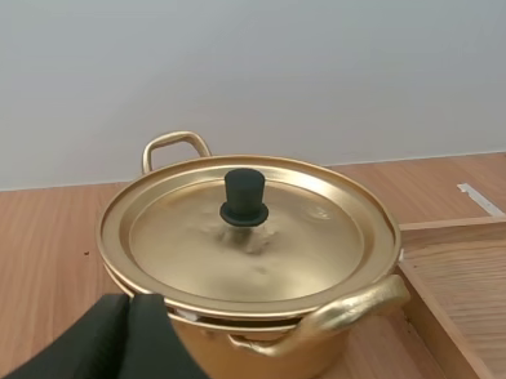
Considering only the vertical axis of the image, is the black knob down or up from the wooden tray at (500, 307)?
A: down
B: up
B
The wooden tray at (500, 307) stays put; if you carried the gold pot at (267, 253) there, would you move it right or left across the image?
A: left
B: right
B
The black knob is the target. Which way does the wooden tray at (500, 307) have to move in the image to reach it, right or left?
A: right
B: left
B
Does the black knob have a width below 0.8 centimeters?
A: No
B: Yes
A
